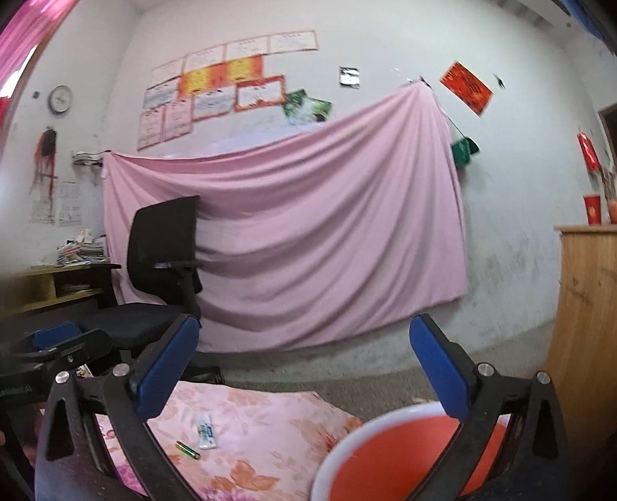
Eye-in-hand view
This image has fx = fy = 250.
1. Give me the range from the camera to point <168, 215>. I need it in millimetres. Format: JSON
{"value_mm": 1004}
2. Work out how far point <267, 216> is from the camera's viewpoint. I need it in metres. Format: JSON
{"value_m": 1.078}
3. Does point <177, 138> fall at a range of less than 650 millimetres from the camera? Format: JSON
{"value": false}
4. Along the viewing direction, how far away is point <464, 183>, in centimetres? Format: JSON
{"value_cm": 106.6}
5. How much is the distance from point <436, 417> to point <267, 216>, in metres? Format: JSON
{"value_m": 0.981}
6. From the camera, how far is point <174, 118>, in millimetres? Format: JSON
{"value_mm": 1116}
